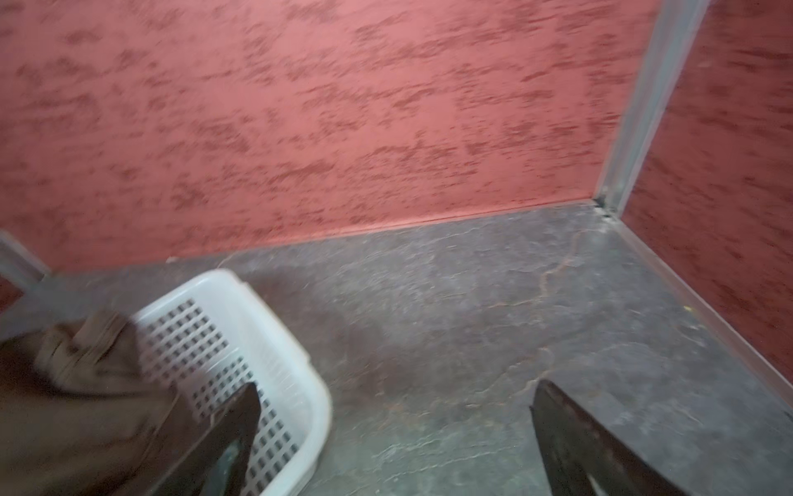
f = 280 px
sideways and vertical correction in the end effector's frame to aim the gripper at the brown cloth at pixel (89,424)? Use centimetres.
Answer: Left 24.7 cm, down 14.2 cm.
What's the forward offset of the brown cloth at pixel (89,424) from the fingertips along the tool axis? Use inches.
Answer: 3.2 in.
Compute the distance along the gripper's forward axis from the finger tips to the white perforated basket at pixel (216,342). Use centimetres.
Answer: 21.5 cm.
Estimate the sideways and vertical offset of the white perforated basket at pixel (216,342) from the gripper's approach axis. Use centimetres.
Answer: Left 23.0 cm, down 19.1 cm.
